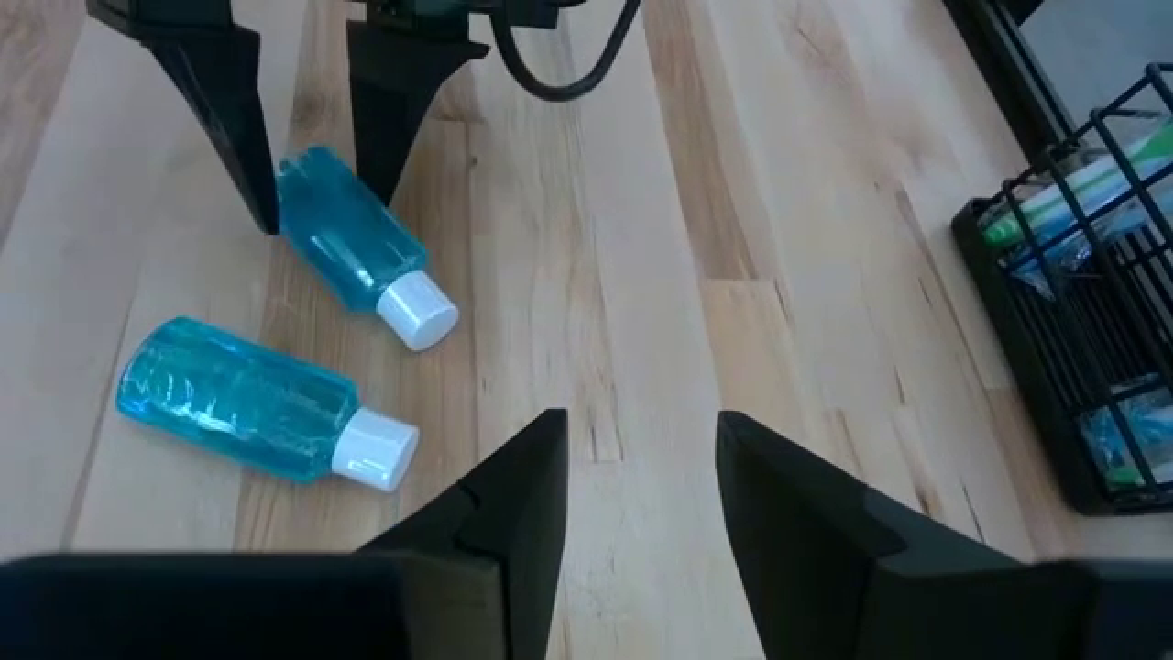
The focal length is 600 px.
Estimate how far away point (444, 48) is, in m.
0.223
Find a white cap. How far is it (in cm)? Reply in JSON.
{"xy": [376, 442], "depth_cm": 18.7}
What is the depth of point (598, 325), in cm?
24.5
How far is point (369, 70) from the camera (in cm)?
23.1
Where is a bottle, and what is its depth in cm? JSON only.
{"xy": [270, 411], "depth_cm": 18.5}
